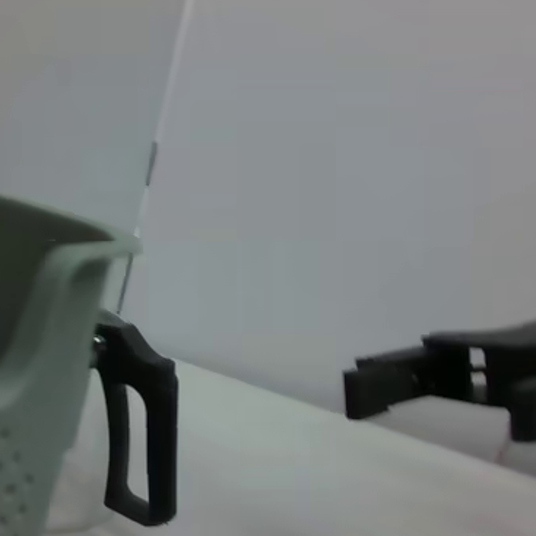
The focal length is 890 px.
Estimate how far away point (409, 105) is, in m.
0.78
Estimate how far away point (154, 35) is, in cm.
82.2
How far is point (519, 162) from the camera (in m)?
0.75
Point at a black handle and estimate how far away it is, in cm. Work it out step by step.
Pixel: (127, 362)
Opposite edges: (134, 326), (146, 525)
Span in the image = √((146 - 134)² + (525 - 326)²) = 199 px
Real span ≈ 10.9 cm
Distance = focal length × real span / span in the image = 890 × 10.9 / 199 = 48.7 cm
